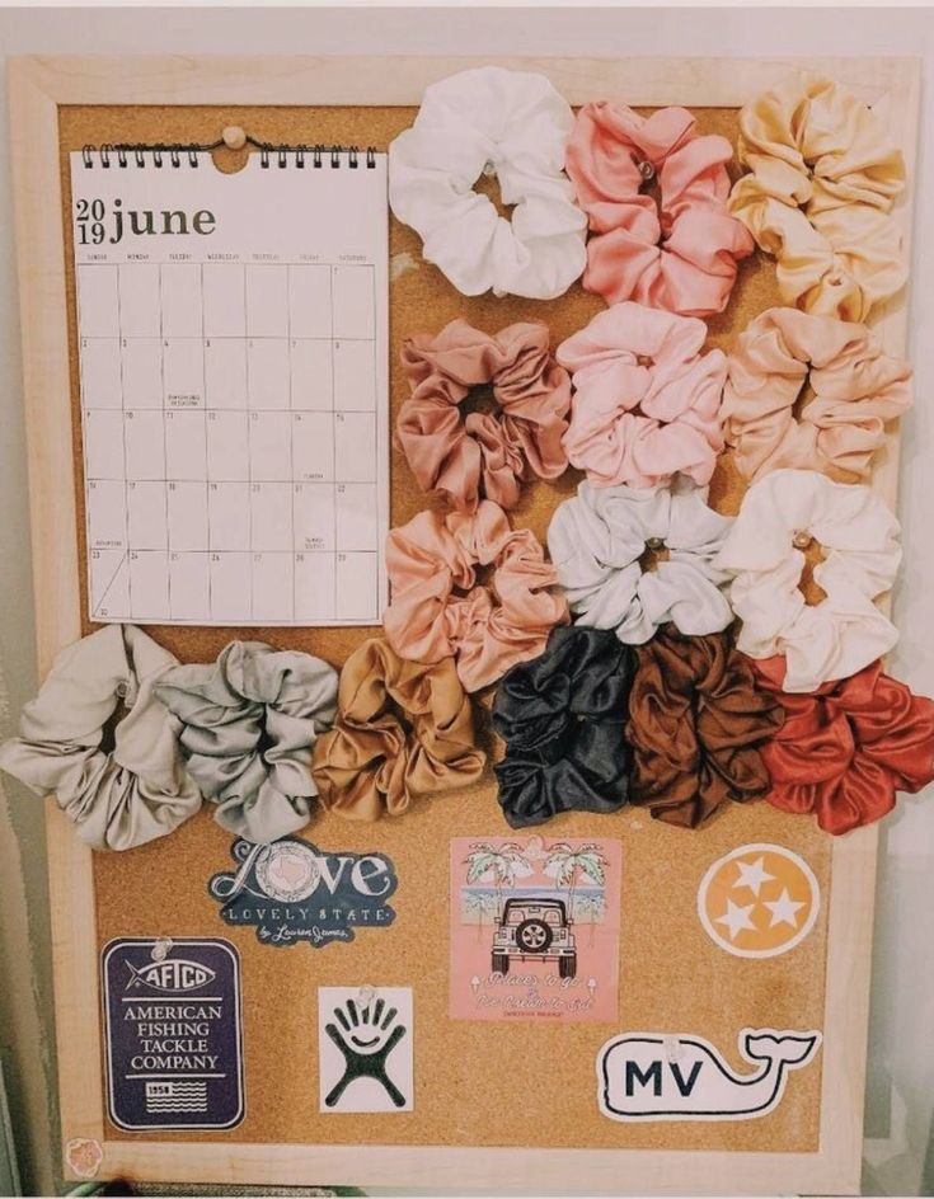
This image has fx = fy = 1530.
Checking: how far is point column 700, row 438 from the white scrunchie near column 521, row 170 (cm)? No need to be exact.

17

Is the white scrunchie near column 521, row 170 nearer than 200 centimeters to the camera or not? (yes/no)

yes

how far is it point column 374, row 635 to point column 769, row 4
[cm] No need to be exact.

41

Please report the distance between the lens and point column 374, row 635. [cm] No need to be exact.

86

